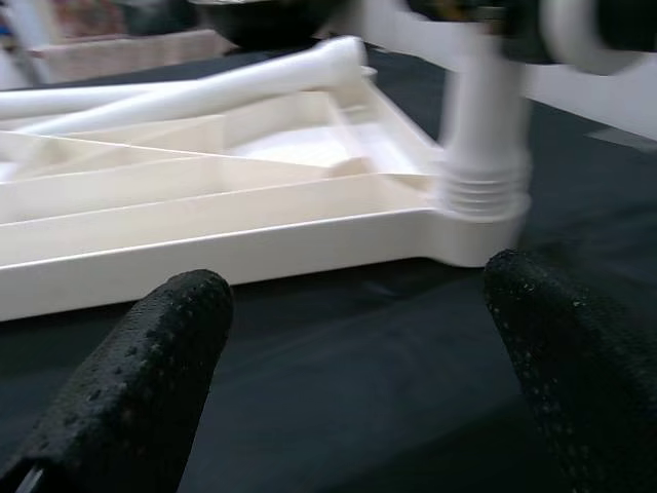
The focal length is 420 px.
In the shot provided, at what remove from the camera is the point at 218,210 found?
0.25m

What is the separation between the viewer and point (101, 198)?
0.30 m

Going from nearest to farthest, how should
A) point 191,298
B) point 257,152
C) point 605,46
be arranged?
point 191,298 < point 605,46 < point 257,152

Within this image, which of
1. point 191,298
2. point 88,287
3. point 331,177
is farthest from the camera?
point 331,177

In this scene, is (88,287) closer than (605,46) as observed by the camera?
No

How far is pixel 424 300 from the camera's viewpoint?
0.23 metres

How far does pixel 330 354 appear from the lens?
0.664 ft

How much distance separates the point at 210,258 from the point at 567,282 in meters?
0.18

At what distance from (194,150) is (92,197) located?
0.11 metres

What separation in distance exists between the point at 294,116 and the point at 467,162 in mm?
256

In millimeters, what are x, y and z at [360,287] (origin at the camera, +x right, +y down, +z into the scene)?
(20, 27, 240)

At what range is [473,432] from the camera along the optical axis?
0.17 metres

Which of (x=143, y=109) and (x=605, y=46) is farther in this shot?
(x=143, y=109)

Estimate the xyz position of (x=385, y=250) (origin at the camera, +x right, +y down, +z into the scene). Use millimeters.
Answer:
(36, 6, 251)

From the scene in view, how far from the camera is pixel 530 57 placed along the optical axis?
0.18 m

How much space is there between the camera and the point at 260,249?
233mm

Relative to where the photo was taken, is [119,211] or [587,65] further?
[119,211]

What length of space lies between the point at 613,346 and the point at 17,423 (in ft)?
0.72

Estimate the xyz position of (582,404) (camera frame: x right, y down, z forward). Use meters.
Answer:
(0.042, 0.027, 0.068)

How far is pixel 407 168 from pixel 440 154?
3.95 inches

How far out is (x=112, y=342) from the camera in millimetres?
66

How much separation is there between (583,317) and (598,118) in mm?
462

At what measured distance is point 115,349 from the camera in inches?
2.51
